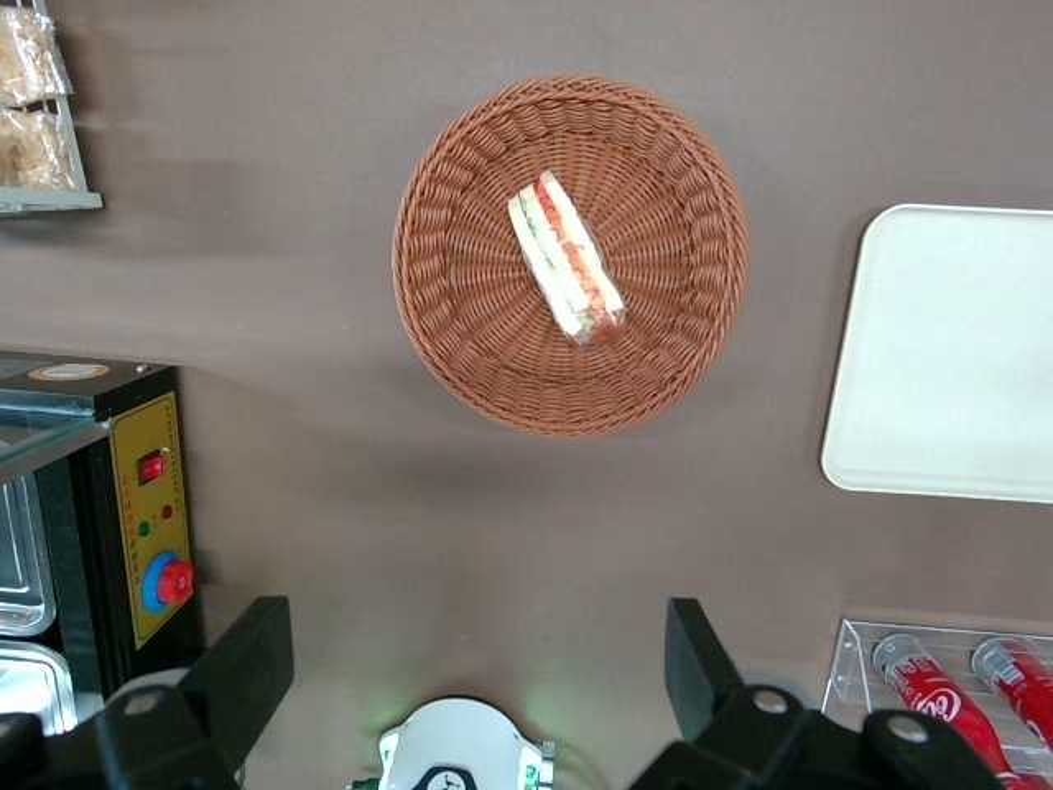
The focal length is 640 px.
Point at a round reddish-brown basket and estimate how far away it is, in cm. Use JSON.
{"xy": [461, 329], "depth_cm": 58.6}
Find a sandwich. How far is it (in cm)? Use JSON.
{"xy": [565, 259], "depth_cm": 48.7}
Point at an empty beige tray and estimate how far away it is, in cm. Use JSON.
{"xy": [955, 354], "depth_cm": 58.0}
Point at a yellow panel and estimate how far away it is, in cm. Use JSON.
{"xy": [148, 527], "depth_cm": 60.0}
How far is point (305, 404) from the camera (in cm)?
63.5
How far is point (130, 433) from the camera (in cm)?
56.2
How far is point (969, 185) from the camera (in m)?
0.541
